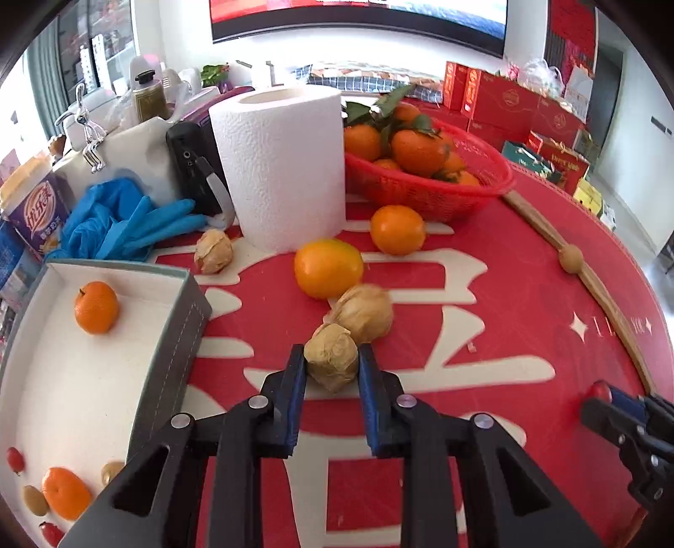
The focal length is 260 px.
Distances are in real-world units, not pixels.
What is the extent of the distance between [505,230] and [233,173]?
0.22 m

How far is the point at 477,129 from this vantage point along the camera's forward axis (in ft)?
3.13

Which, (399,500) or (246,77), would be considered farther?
(246,77)

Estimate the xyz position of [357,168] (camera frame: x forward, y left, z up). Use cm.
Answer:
(15.6, -1.7, 7.8)

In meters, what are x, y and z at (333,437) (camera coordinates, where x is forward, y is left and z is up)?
(0.104, -0.001, -0.068)

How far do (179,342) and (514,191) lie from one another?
1.076 feet

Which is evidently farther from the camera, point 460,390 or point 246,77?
point 246,77

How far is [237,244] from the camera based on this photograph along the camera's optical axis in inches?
7.03

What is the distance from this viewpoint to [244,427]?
0.214 ft

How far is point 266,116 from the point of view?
3.90 inches

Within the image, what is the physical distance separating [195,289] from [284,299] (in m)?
0.05

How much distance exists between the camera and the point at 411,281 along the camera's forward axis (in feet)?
0.51

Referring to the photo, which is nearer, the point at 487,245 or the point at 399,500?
the point at 399,500

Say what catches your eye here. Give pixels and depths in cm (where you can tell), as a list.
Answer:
- paper towel roll (280, 168): 12.5 cm
- tan husked fruit (332, 362): 10.2 cm
- cup (36, 210)
- white tray (63, 379)

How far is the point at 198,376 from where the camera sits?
0.393 ft

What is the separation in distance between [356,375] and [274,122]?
12.4 cm

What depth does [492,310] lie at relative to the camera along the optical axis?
5.59 inches

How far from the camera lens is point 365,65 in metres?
1.07
